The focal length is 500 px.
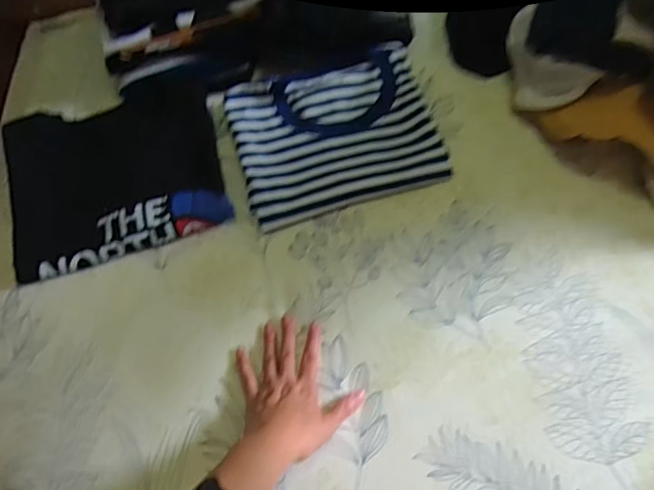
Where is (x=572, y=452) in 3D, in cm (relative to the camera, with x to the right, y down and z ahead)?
(25.4, 21.4, 50.5)

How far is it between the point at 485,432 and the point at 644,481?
159 millimetres

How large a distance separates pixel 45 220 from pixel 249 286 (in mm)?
297

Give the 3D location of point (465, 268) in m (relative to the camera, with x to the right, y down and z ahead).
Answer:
(0.172, 0.029, 0.615)

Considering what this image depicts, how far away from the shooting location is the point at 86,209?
2.347 feet

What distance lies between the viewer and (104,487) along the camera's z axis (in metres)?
0.545

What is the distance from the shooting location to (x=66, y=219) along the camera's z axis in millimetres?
703

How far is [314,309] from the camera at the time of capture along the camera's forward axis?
61.8cm

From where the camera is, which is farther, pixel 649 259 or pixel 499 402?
pixel 649 259

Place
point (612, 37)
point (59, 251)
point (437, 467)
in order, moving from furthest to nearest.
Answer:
point (59, 251), point (612, 37), point (437, 467)

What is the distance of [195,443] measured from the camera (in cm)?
54.7

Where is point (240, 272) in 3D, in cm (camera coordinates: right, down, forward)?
(-11.0, 3.5, 65.3)

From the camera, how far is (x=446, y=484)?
0.505m

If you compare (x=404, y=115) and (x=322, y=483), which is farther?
(x=404, y=115)

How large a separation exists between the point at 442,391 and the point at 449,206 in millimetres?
244

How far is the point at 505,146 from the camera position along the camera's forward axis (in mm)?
704

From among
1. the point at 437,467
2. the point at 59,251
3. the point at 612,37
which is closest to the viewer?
the point at 437,467

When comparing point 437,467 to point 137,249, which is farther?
point 137,249

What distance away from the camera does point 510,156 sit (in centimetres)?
69.4

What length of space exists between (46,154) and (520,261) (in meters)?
0.671

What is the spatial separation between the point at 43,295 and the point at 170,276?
16.2cm

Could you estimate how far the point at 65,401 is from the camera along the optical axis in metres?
0.590

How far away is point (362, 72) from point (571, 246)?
1.339 ft
